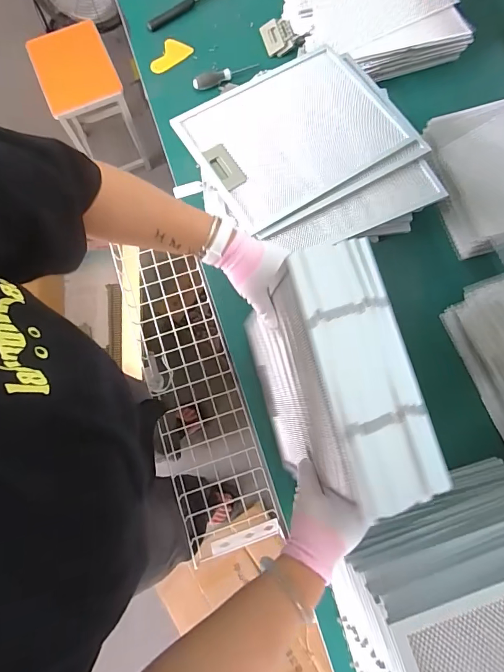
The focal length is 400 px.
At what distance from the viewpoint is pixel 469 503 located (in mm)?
530

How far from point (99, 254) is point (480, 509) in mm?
1237

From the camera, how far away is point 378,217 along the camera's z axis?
63.6cm

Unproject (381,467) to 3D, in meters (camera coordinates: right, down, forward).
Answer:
(0.114, 0.115, 0.372)

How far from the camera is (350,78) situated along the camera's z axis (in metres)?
0.673

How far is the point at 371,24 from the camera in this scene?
786mm

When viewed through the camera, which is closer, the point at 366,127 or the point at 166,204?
the point at 166,204

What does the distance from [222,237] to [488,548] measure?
42.5 cm

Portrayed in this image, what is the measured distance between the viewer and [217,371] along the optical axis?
93.0 cm

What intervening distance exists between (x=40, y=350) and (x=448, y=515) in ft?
1.631

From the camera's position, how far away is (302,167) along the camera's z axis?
2.148 ft

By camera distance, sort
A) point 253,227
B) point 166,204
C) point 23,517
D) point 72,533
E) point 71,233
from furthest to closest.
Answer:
point 253,227 → point 166,204 → point 71,233 → point 72,533 → point 23,517

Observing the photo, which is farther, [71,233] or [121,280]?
[121,280]

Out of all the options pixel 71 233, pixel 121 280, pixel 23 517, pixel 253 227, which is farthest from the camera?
pixel 121 280

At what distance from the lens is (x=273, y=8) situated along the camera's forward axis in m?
0.855

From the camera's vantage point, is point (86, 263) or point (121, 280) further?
point (86, 263)

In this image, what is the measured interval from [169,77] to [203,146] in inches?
14.35

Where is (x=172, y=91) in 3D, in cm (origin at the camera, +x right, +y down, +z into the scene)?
(-18.5, -57.0, 85.9)

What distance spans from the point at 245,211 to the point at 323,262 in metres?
0.154

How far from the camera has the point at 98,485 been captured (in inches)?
12.11

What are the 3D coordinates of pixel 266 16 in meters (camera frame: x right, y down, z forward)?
(0.035, -0.746, 0.854)

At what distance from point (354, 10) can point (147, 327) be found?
837mm

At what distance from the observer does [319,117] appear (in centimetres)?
67.1
